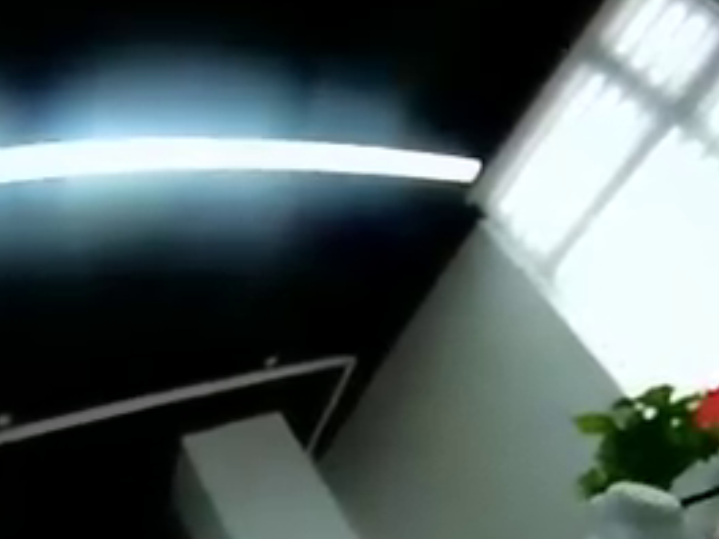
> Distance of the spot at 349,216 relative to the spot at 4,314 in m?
1.83 m
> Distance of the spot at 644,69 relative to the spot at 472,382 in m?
1.95 m
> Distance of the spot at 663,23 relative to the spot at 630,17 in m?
0.18 m
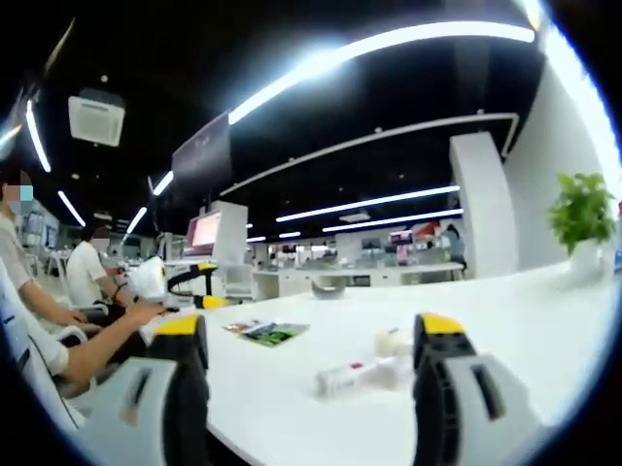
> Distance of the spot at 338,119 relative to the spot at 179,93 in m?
2.22 m
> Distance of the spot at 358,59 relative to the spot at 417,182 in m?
3.46 m
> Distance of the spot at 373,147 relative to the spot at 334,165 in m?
0.90 m
